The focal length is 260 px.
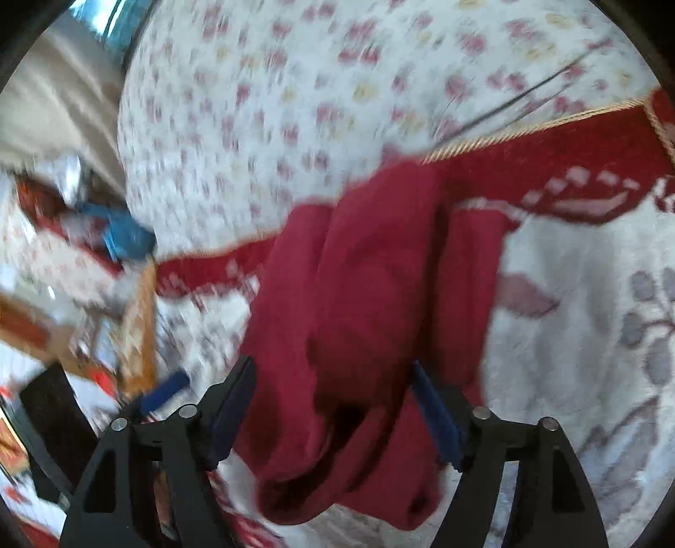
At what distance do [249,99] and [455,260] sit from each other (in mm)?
351

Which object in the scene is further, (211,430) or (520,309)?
(520,309)

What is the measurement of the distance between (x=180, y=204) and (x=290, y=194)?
352 millimetres

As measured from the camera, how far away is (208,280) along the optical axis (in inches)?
22.16

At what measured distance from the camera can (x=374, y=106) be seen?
23.5 cm

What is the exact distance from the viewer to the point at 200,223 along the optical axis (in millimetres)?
535

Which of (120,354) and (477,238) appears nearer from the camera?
(477,238)

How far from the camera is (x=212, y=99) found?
30.4cm

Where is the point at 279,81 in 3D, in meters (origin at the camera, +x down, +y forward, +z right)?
(-0.274, 0.254, -0.070)

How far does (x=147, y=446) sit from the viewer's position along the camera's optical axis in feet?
0.19

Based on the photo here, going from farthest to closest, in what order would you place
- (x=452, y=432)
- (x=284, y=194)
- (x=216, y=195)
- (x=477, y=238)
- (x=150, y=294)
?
(x=150, y=294) > (x=216, y=195) > (x=284, y=194) > (x=477, y=238) > (x=452, y=432)

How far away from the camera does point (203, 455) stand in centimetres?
6.1

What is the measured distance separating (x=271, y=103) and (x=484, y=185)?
28.8cm

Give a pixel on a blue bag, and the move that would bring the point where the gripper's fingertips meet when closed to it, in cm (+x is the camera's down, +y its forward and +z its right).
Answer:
[127,236], offset (-26.3, 69.4, -87.2)

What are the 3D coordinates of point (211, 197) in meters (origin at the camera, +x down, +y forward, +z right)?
(-0.188, 0.463, -0.248)

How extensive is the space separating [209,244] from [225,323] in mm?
292

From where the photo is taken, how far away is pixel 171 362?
516 mm

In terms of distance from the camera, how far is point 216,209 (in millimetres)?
478
